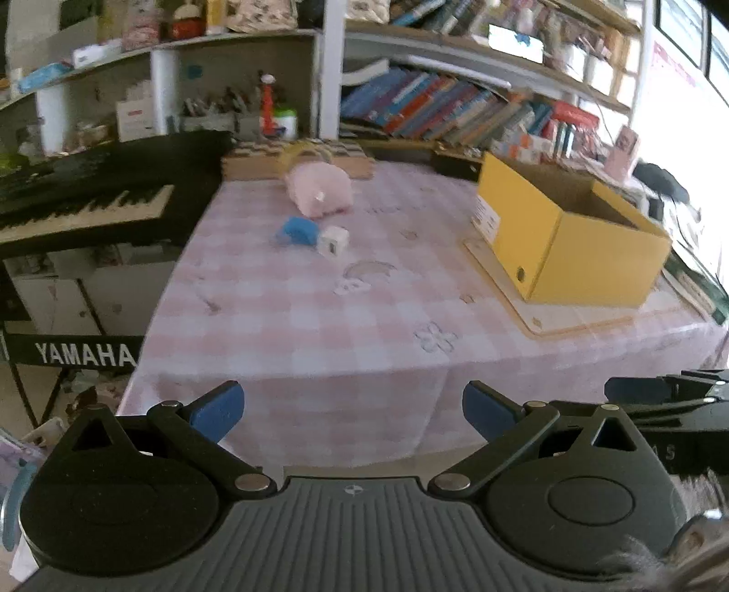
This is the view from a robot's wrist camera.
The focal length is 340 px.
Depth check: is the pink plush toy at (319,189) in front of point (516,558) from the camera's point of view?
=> no
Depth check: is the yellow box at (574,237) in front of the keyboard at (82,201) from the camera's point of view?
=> yes
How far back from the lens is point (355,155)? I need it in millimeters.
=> 591 mm
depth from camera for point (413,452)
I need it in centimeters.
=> 37.6 cm
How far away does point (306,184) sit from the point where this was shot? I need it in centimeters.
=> 43.5 cm
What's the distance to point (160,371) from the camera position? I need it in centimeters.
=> 24.7 cm
